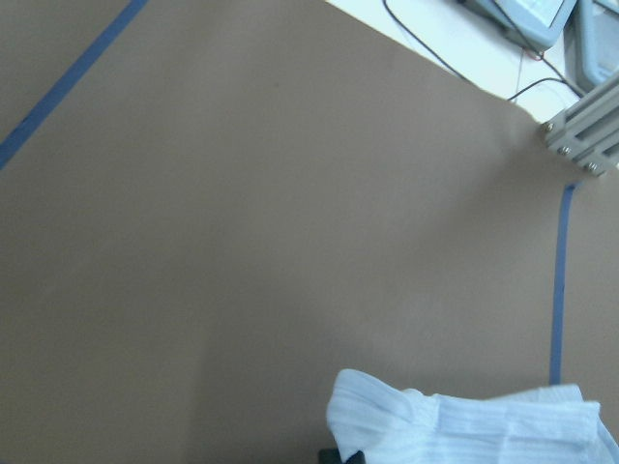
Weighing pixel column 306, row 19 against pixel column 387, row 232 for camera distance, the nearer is pixel column 387, row 232.
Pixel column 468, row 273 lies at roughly 34.2 centimeters from the camera.
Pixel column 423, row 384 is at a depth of 29.2 centimeters.
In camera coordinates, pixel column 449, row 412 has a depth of 27.4 centimeters.
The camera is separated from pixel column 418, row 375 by 29.3 centimeters.
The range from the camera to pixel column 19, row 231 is 24.9 centimeters.
